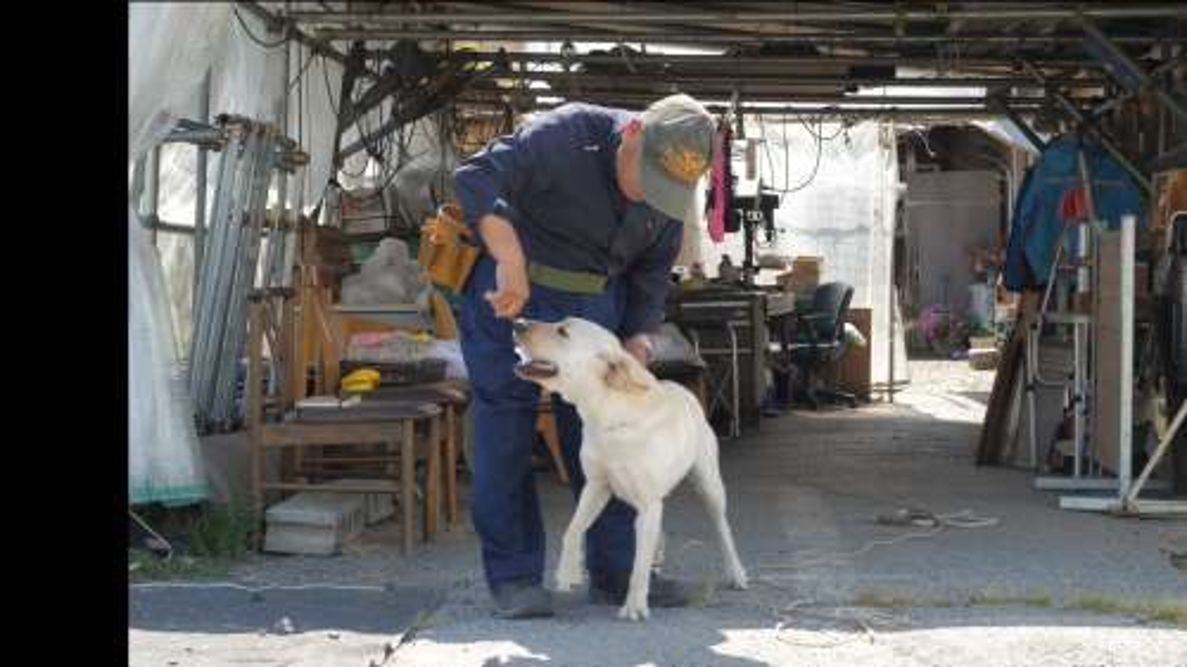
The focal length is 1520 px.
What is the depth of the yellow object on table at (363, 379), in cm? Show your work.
Edges: (340, 381), (381, 378)
Physical span ≈ 18.7 cm
Apparent span = √((381 - 340)² + (381 - 378)²) = 41 px
Distance from the camera = focal length · physical span / apparent span = 1520 · 18.7 / 41 = 693.3 cm
